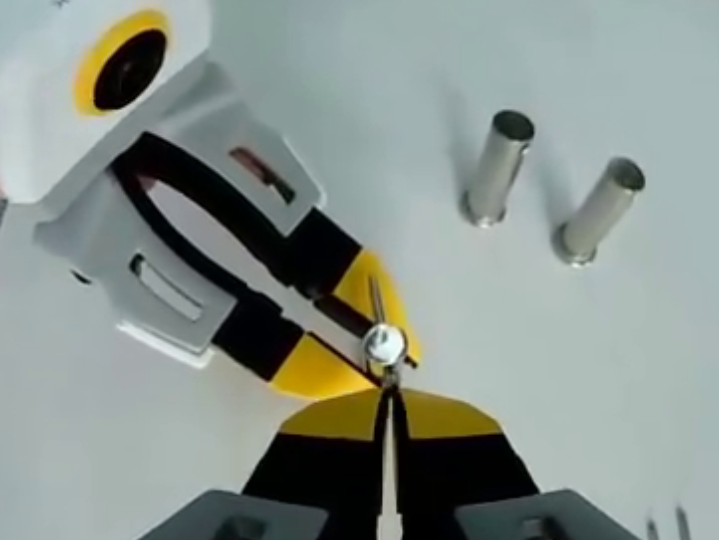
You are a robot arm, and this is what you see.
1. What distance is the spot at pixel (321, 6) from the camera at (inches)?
Its depth is about 12.5 in.
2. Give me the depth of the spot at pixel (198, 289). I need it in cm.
It's roughly 12.0 cm from the lens.
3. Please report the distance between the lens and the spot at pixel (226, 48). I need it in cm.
The spot at pixel (226, 48) sits about 29.0 cm away.
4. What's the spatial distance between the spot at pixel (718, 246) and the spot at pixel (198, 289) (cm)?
About 29.9 cm.
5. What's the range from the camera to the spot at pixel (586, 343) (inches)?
It's 7.3 in away.
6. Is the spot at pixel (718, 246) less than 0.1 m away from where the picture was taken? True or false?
False.
